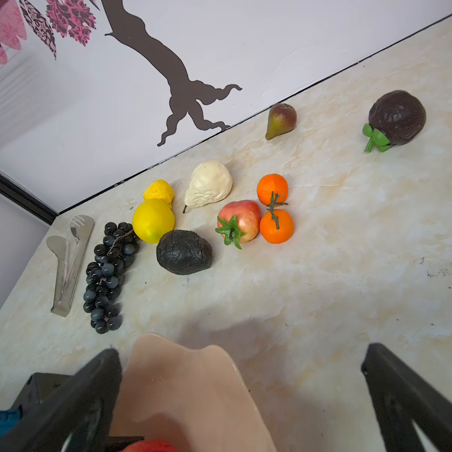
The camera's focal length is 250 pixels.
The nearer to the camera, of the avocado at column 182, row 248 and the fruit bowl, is the fruit bowl.
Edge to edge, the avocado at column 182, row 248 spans 0.08 m.
